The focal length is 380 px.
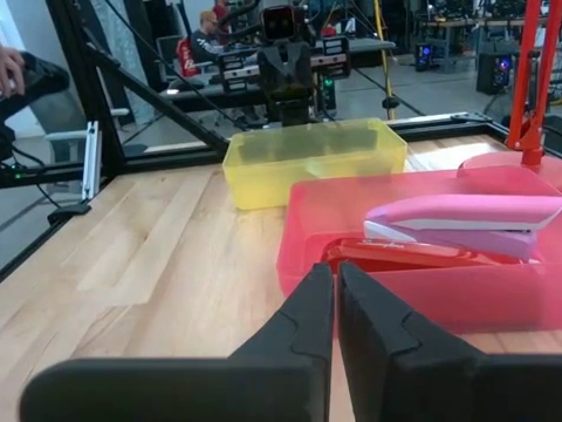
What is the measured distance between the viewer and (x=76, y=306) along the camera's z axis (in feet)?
1.28

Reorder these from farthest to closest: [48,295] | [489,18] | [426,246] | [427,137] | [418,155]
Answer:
[489,18] → [427,137] → [418,155] → [48,295] → [426,246]

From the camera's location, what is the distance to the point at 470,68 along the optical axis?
539.3 cm

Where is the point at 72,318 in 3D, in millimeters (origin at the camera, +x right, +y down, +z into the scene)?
(-202, 104, 375)

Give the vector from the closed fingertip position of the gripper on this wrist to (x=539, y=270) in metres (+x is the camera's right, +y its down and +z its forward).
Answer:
(0.164, 0.022, 0.145)

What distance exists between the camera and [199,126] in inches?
28.29

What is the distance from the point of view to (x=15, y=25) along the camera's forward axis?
375.0 centimetres

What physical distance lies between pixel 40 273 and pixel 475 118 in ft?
2.55

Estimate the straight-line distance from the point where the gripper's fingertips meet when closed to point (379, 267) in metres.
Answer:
0.21

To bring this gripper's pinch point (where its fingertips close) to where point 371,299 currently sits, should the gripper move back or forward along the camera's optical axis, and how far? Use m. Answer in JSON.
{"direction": "back", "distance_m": 0.030}

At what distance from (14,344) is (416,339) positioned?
40.3 cm

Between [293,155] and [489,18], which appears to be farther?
[489,18]

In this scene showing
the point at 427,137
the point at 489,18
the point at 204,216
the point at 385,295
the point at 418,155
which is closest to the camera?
the point at 385,295

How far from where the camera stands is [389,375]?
6.0cm

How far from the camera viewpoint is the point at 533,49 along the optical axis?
1.367 ft

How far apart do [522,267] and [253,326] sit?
216 mm

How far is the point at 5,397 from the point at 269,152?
479mm

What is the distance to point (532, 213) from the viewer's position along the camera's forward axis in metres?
0.29

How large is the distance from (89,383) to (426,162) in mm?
646

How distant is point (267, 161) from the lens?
66.2cm

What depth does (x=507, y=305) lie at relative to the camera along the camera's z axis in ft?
0.89

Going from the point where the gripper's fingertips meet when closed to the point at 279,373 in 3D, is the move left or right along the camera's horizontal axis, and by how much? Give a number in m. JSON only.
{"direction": "left", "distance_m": 0.016}

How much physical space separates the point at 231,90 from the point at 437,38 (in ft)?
18.75

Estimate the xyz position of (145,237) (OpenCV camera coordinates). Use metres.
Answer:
(-0.176, 0.034, 0.505)

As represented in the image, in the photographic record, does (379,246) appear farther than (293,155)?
No

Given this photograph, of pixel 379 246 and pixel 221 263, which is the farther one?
pixel 221 263

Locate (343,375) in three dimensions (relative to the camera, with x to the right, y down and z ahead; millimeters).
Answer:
(46, 120, 274)
